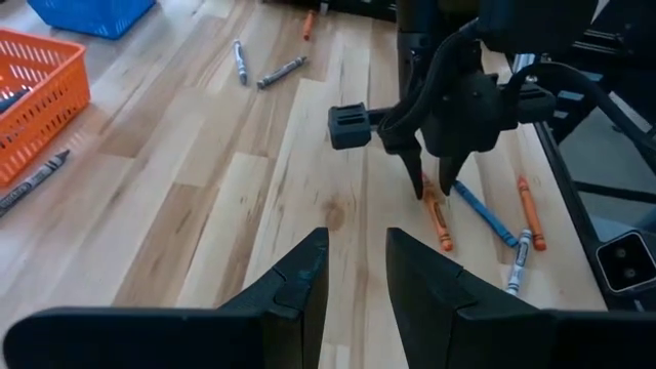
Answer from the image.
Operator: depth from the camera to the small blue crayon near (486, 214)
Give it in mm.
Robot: 328
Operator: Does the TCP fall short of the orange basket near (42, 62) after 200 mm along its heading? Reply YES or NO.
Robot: YES
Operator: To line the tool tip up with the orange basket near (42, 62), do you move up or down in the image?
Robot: up
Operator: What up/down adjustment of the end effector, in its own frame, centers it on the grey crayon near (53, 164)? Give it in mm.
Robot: down by 26
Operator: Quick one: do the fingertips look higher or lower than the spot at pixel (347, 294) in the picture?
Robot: higher
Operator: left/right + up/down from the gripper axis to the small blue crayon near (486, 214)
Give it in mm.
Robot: right by 144, then down by 82
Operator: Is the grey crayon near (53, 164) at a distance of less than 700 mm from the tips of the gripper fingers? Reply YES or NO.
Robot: YES
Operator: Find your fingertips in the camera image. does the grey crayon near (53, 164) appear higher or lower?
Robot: higher
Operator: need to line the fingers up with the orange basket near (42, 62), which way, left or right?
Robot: left
